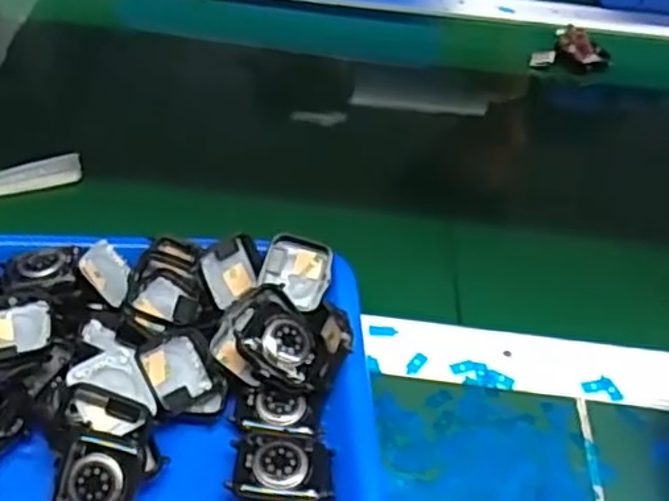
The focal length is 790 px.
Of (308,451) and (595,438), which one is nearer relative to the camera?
(308,451)

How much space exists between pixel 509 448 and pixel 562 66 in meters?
0.408

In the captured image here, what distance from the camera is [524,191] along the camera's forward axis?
189.6 cm

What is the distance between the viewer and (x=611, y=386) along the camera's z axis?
443 millimetres

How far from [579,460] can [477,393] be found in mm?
60

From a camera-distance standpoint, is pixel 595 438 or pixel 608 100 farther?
pixel 608 100

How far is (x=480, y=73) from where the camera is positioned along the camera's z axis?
104.5 cm

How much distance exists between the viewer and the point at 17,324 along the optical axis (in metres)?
0.388

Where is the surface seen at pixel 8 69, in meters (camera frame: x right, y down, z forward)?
(-1.067, -0.594, 2.511)

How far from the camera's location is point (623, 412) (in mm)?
438

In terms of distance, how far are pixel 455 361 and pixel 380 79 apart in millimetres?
687

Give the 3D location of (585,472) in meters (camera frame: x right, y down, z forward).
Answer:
(0.125, 0.112, 0.403)

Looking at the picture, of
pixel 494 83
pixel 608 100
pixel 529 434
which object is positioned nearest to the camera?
pixel 529 434

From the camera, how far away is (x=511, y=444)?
1.337 ft

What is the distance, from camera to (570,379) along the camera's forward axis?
1.461 feet

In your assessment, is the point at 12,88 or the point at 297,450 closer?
the point at 297,450

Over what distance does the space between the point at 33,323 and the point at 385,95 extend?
0.779 meters

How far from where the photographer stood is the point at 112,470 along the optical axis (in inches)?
13.61

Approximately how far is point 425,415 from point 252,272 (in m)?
0.123

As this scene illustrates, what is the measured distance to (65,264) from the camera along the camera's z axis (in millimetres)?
410

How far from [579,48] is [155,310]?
0.460 metres

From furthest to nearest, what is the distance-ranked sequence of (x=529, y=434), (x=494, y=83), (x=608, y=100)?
(x=494, y=83), (x=608, y=100), (x=529, y=434)

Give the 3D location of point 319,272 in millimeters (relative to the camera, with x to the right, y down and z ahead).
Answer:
(-8, 12, 445)
